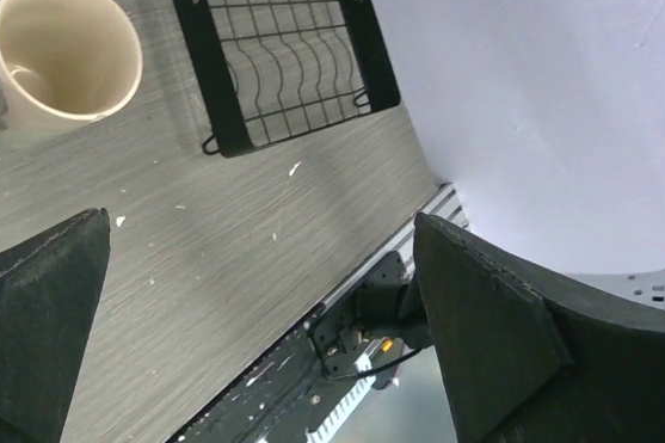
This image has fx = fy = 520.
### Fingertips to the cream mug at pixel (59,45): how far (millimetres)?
about 294 mm

